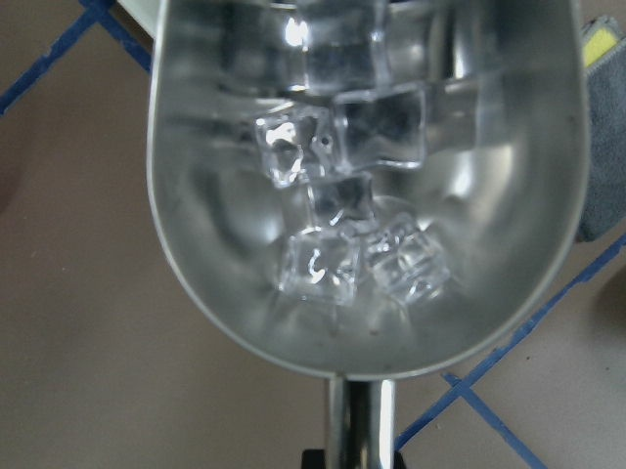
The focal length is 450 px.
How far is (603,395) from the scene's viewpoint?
1.266 feet

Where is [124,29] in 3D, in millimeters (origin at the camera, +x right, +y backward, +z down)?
(-128, -305, -138)

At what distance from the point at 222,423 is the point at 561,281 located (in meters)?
0.295

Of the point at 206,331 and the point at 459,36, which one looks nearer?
the point at 459,36

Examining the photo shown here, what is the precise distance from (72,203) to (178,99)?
0.249 meters

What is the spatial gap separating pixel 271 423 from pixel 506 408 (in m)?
0.196

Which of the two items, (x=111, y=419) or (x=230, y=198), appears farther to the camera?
(x=111, y=419)

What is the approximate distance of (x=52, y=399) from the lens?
13.48 inches

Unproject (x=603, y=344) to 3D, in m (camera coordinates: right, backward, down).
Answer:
(0.243, -0.378, 0.094)

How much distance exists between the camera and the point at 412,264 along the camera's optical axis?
0.381ft

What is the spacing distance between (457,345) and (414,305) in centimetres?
1.7

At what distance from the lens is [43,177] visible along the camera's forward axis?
12.43 inches

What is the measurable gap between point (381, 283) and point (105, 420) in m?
0.324

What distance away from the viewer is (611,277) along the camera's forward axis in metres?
0.369

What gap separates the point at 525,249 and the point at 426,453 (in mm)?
335

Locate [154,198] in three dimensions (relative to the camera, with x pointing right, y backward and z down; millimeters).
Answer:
(-36, -103, -8)

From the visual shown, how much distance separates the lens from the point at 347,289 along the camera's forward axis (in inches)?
4.47

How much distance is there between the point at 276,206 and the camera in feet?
0.419

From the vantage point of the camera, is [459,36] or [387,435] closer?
[387,435]

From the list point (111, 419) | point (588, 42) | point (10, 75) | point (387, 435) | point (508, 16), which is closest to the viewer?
point (387, 435)

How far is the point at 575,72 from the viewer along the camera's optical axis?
10.5 centimetres

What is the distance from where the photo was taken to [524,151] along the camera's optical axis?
0.366ft

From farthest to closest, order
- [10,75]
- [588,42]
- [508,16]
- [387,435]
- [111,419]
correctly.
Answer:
[111,419] → [588,42] → [10,75] → [508,16] → [387,435]
